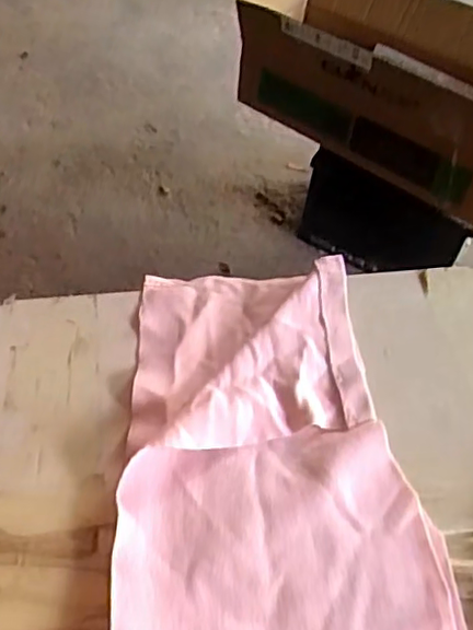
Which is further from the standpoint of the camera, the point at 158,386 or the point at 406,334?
the point at 406,334

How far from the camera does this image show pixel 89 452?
34.2 cm

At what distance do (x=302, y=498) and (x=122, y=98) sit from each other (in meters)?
1.006

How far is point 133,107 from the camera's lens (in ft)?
3.844

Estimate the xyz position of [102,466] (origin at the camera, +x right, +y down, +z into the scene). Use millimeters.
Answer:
(-67, 73, 338)

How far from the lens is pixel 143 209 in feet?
3.329

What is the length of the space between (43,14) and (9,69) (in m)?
0.187

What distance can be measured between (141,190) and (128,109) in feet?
0.713

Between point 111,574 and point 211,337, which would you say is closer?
point 111,574

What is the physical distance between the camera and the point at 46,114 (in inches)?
48.18

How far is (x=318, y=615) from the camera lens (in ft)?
1.009

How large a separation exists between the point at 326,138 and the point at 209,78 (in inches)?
17.50

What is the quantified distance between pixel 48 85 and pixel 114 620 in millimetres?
1154

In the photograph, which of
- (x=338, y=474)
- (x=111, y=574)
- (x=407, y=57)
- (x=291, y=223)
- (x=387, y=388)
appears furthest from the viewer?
(x=291, y=223)

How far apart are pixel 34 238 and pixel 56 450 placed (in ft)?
2.314

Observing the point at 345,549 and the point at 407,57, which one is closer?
the point at 345,549

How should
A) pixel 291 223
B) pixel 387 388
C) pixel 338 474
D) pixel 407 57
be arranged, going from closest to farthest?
1. pixel 338 474
2. pixel 387 388
3. pixel 407 57
4. pixel 291 223

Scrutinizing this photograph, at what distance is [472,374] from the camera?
384 millimetres

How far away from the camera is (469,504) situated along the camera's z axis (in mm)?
342

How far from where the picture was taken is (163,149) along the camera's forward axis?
1.106m

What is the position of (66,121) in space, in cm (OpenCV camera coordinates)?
(-31.3, -35.4, 115.8)

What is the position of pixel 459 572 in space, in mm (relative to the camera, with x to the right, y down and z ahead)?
(99, 113, 322)

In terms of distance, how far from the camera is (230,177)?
1096mm
